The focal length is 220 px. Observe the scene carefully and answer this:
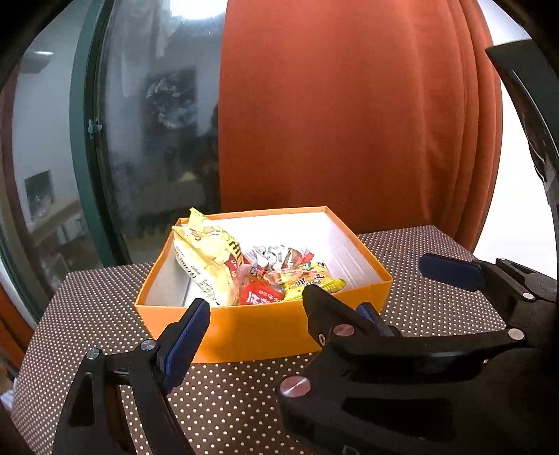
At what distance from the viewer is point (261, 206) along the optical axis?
46.0 cm

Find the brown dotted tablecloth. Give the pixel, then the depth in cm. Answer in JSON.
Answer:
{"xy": [227, 396], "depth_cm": 21.1}

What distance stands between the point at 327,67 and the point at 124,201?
663 millimetres

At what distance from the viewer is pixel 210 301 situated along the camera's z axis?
312mm

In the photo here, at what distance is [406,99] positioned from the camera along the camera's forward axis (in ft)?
1.258

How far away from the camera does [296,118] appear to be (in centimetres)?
37.3

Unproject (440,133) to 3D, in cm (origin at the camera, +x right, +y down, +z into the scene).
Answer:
(46.1, -32.2, 44.6)

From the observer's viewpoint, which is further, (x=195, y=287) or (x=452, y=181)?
(x=452, y=181)

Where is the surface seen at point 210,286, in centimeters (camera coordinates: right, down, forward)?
(-10.9, 6.5, 31.0)

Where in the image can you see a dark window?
(157,123)

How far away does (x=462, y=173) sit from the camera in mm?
484

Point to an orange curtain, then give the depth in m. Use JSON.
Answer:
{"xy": [349, 105], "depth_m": 0.378}

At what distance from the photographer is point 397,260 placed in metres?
0.471

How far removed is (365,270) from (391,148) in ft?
1.162

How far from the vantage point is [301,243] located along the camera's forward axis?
44.0cm

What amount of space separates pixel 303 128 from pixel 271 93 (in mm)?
98

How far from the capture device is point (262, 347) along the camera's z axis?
235 mm

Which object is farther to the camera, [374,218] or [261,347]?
[374,218]

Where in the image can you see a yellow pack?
[314,282]

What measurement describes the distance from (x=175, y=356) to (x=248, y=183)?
39.6 cm

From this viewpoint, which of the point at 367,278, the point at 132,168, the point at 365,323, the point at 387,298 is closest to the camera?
the point at 365,323

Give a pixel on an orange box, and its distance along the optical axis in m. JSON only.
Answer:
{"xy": [266, 326], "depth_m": 0.212}

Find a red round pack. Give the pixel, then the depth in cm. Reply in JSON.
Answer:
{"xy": [259, 294], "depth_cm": 28.1}
